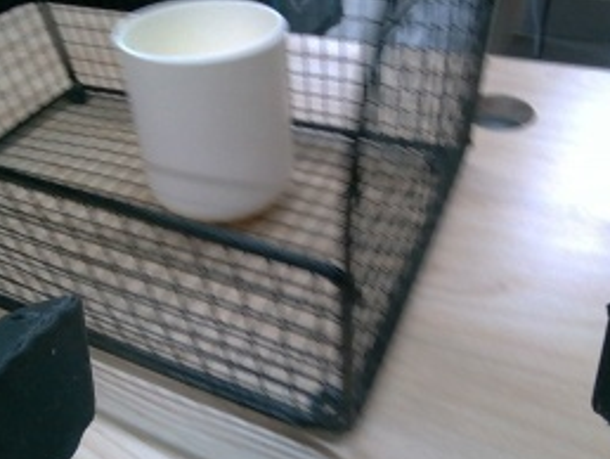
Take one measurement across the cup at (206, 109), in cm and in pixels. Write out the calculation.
True size ≈ 7.6 cm
Edge pixels: (134, 113), (290, 106)
Apparent size = √((290 − 134)² + (113 − 106)²) = 156 px
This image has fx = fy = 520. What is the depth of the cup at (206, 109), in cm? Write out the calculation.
Distance from the camera = focal length × true size ÷ apparent size = 520 × 7.6 ÷ 156 = 25.3 cm
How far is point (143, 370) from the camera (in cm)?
23.5
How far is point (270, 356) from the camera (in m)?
0.231
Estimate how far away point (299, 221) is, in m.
0.291
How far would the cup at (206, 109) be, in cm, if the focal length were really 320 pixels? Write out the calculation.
Distance from the camera = focal length × true size ÷ apparent size = 320 × 7.6 ÷ 156 = 15.6 cm
